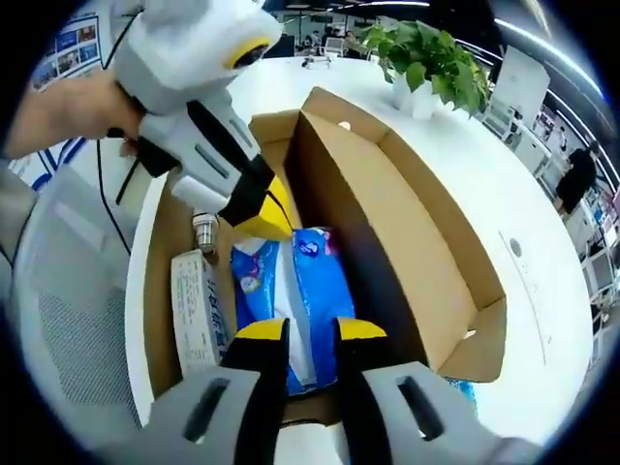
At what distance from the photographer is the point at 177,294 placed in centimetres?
11.6

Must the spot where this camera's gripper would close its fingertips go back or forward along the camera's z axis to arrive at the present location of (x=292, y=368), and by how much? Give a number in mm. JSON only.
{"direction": "back", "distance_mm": 24}

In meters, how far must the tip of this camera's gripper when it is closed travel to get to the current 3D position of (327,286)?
0.02

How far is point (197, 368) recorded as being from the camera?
90mm

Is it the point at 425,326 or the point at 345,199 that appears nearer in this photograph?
the point at 425,326

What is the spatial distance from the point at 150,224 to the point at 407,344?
32.2cm

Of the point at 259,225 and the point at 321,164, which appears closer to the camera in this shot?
the point at 259,225

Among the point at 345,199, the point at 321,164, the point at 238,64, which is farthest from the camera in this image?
the point at 321,164

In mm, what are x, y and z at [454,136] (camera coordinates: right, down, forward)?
(415, -268, 435)

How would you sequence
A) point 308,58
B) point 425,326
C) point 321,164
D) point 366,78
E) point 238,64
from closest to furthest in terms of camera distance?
point 238,64 → point 425,326 → point 321,164 → point 366,78 → point 308,58

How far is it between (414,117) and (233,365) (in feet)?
2.08

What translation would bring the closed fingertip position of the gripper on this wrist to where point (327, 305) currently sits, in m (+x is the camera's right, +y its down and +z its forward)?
(0.000, -0.005, 0.000)

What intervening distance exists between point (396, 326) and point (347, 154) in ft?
0.53

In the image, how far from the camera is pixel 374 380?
0.171 feet

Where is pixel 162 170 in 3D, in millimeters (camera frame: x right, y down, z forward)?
(-82, -32, 88)

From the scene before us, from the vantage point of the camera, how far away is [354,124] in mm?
270

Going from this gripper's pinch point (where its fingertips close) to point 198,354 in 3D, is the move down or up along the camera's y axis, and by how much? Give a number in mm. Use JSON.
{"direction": "down", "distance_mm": 23}

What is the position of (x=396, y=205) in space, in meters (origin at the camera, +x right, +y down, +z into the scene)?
(0.080, -0.022, 0.178)

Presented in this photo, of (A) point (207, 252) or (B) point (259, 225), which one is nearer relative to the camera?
(B) point (259, 225)

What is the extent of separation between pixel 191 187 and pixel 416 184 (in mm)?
265

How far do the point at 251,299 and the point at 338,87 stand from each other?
702mm

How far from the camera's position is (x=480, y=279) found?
165 mm

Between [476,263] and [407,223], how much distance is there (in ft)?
0.37

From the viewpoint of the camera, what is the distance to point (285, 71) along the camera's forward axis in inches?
28.84

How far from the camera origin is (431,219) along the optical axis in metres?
0.23

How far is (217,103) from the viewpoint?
0.11 m

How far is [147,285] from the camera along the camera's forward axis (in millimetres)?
97
